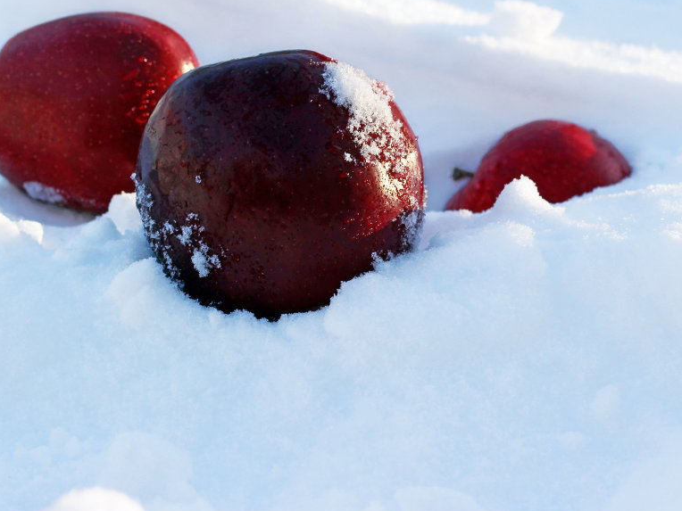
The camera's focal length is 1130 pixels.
Input: Hey, how wide's the dark red apple @ (x=278, y=181)? Tell me briefly.
Output: Close to 75 millimetres.
